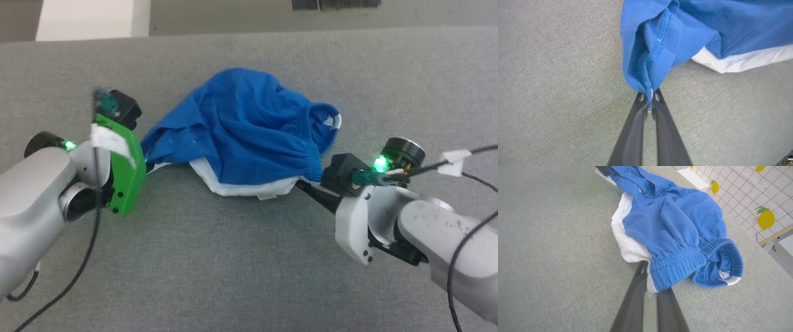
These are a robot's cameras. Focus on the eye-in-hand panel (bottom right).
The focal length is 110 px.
Which one is less deep in the scene, the surface at x=722, y=178 or the gathered waistband at x=675, y=267? The gathered waistband at x=675, y=267.
Camera-to-surface at x=703, y=198 range? Measure in inches. 7.2 inches.
Please tell me the depth of the surface at x=559, y=223 as seen from the camera. Measure in inches. 7.5 inches.
What is the true 3D distance from the gathered waistband at x=675, y=267 to the surface at x=572, y=304? Measure in inches. 5.6 inches.
